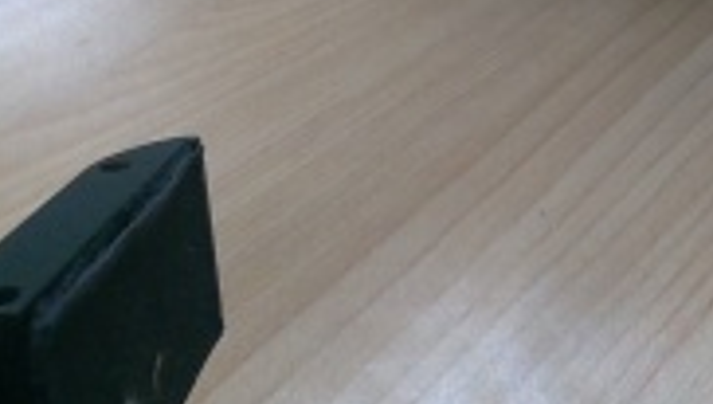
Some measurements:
the surface at 25,151-the surface at 589,323 closer to camera:
surface at 589,323
lens-to-surface at 499,158 distance (centimetres):
23.5
depth at the surface at 597,92 (centimetres):
24.6
